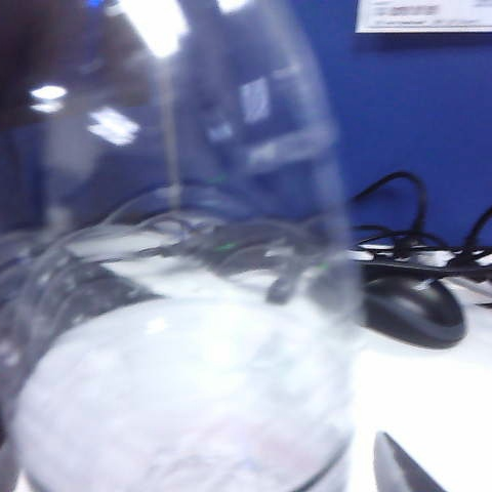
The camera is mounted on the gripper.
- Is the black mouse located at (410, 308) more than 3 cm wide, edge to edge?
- yes
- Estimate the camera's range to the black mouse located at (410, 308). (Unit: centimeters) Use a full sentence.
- The black mouse located at (410, 308) sits 29 cm from the camera.
